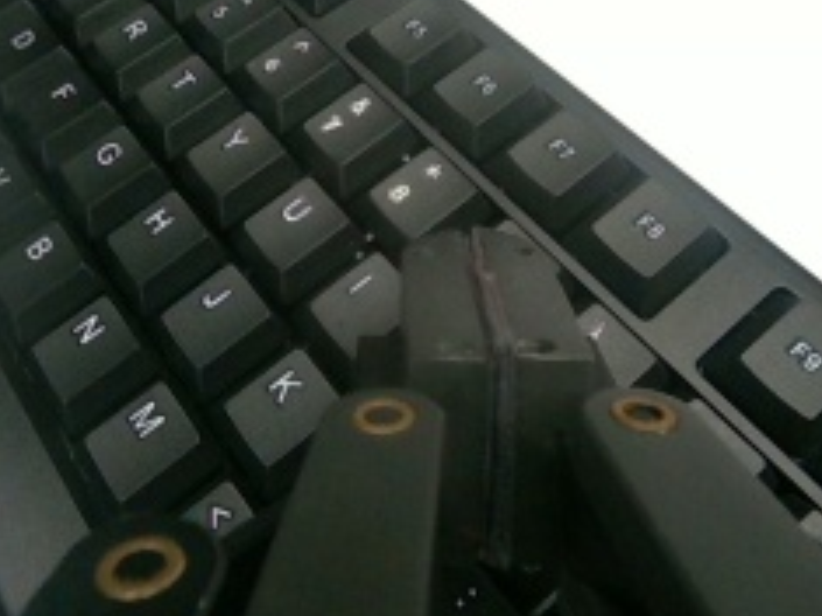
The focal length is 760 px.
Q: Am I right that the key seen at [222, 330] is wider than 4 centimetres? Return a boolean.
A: False
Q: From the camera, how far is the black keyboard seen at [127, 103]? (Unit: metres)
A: 0.144 metres.
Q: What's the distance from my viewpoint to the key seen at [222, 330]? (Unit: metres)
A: 0.116 metres.
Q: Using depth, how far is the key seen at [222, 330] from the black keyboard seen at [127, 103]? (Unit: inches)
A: 2.1 inches.
